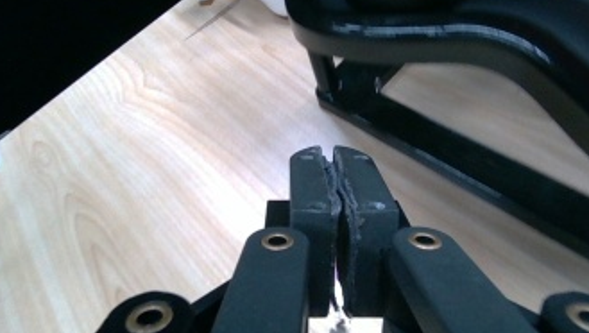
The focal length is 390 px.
From where the picture was taken, the surface at (93,264) is about 0.294 m away.
From the viewpoint of this photo, the surface at (315,93) is 0.306 m away.
The distance separating the surface at (579,251) and the surface at (432,172) is roughly 0.088 m.
The range from the camera to the surface at (509,289) is 0.207 m.
The segment joining the surface at (315,93) and the surface at (93,264) has a length of 0.214 m.
Seen from the camera, the surface at (521,185) lies at a depth of 0.223 m.
